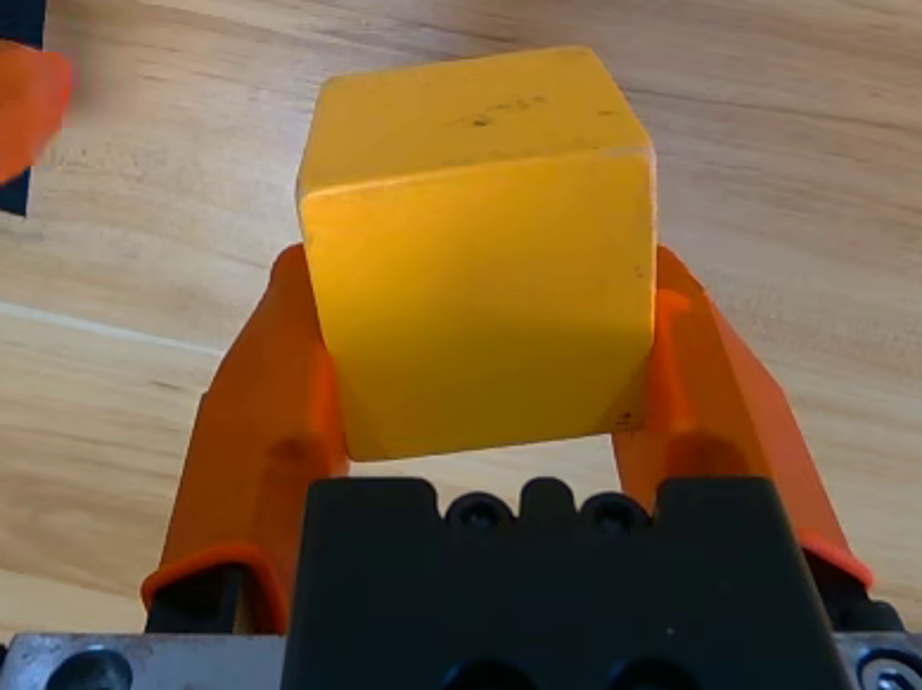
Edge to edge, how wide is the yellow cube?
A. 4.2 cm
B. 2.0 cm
A. 4.2 cm
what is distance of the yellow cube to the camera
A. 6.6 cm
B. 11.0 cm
B. 11.0 cm
